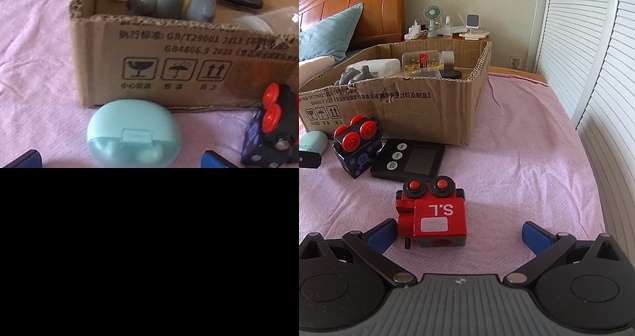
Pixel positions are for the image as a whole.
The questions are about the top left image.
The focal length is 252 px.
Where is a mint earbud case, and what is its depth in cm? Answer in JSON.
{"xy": [133, 138], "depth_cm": 14.5}
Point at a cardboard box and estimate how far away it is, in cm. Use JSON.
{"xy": [191, 66], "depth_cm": 14.7}
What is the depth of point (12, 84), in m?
0.189
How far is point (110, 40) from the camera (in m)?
0.130
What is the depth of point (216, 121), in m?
0.182
